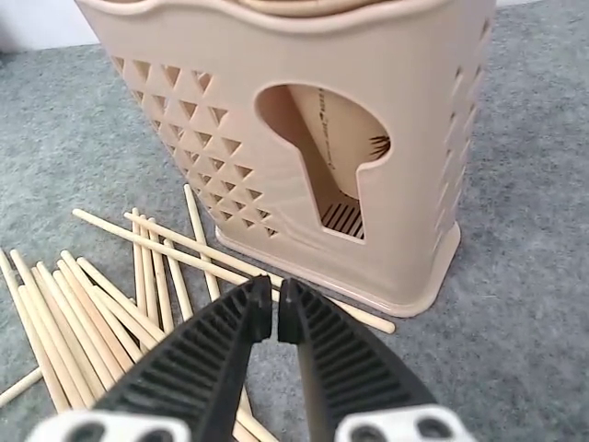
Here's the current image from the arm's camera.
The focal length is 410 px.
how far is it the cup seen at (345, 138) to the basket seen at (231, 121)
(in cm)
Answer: 4.5 cm
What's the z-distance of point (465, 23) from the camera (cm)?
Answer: 10.7 cm
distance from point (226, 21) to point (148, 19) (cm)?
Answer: 3.5 cm
